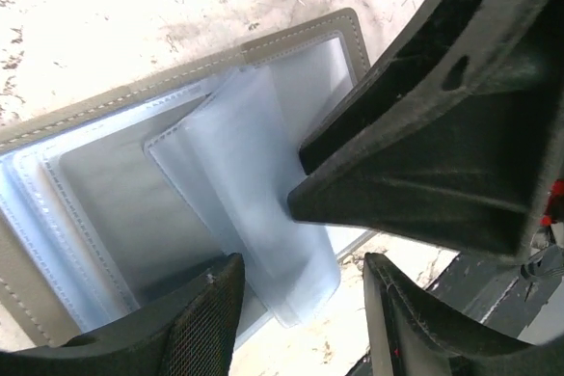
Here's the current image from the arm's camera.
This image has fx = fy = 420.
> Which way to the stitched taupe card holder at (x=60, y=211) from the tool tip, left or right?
Compared with the jaws, the stitched taupe card holder at (x=60, y=211) is off to the left.
